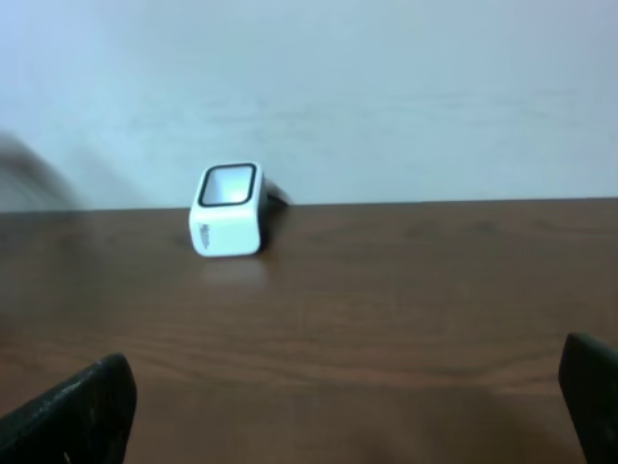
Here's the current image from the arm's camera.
Find out if the point at (36, 210) is farther than 1.3 meters from the camera -> No.
Checking: how far is the point at (410, 130) from my camera right now? -> 0.564 meters.
what depth is the point at (259, 338) at -> 0.408 meters.
Give me the direct distance from the point at (225, 391) to the point at (259, 338). -> 0.063 meters.
